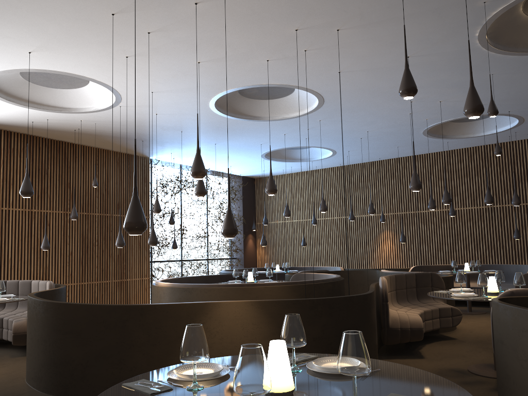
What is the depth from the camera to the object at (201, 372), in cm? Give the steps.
Edge pixels: (167, 374), (229, 369)
Physical span across the line of sight ≈ 33.1 cm
Span in the image = sqrt((229 - 167)^2 + (374 - 369)^2) = 62 px
Focal length ≈ 460 px
Depth = focal length * physical span / span in the image = 460 * 33.1 / 62 = 245.6 cm
